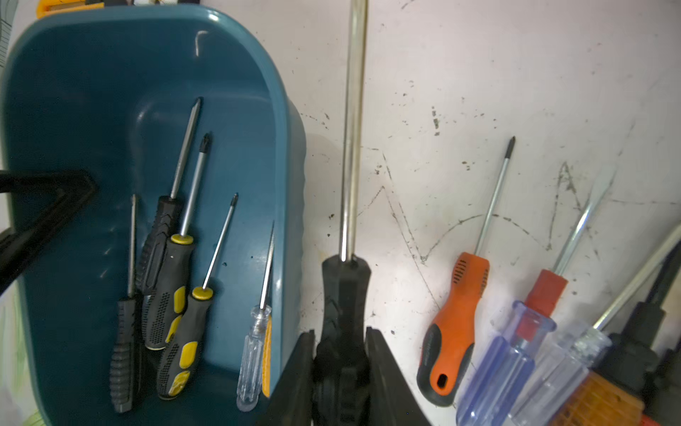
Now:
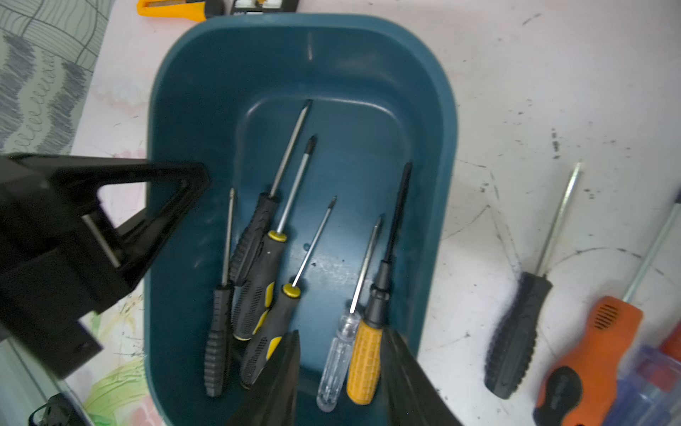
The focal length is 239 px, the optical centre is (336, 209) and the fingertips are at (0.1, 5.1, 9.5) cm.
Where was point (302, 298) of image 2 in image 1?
[218, 299]
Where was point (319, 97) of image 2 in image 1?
[210, 94]
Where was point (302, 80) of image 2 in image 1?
[189, 77]
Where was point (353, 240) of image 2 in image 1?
[259, 236]
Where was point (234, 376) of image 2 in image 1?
[148, 388]
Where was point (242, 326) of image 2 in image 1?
[150, 336]
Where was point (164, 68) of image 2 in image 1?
[9, 70]
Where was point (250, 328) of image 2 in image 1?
[161, 336]
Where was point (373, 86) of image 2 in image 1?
[257, 80]
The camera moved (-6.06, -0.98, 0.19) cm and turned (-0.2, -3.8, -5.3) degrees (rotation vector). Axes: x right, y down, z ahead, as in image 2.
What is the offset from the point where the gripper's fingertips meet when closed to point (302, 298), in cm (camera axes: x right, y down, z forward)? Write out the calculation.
Match in image 1: (218, 299)
Lens distortion: small
With the camera's turn undone = (218, 299) rotated by (0.2, 3.8, 5.3) degrees = (230, 285)
Shift in x = 230 − 302 = -72 px
Pixels from centre = 230 − 336 = -106 px
Depth = (focal length × move right − pixels from centre × move ahead) / shift = (239 × (-6.06) − (-106) × 0.19) / (-72) = (-1448.34 − (-20.14)) / (-72) = -1428.2 / (-72) = 19.8 cm
Right of the camera ≈ -2.8 cm
Down from the camera ≈ 6.9 cm
Offset = (right, down, depth) − fingertips = (-2.8, 6.9, 19.8) − (0.1, 5.1, 9.5) = (-2.9, 1.8, 10.3) cm
Would closing now pinch that exact spot? no
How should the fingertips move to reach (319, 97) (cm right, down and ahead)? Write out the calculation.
Match in image 1: (210, 94)
Lens distortion: small
With the camera's turn undone = (210, 94) rotated by (0.2, 3.8, 5.3) degrees = (240, 86)
Shift in x = 240 − 319 = -79 px
Pixels from centre = 240 − 336 = -96 px
Depth = (focal length × move right − pixels from centre × move ahead) / shift = (239 × (-6.06) − (-96) × 0.19) / (-79) = (-1448.34 − (-18.24)) / (-79) = -1430.1 / (-79) = 18.1 cm
Right of the camera ≈ -1.3 cm
Down from the camera ≈ -7.9 cm
Offset = (right, down, depth) − fingertips = (-1.3, -7.9, 18.1) − (0.1, 5.1, 9.5) = (-1.4, -13.0, 8.6) cm
Would closing now pinch that exact spot? no
